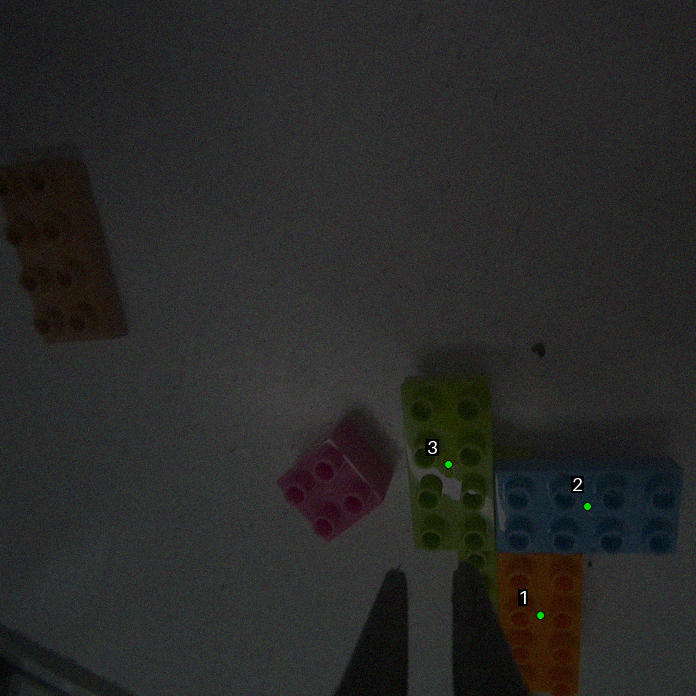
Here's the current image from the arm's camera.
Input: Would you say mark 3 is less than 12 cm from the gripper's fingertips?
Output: Yes.
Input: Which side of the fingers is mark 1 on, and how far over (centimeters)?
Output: 5.7 cm right.
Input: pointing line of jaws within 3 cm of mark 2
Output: No.
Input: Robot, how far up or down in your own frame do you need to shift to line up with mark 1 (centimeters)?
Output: 7.1 cm down.
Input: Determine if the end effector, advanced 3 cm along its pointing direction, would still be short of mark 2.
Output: Yes.
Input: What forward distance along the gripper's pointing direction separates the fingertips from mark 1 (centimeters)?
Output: 3.7 cm.
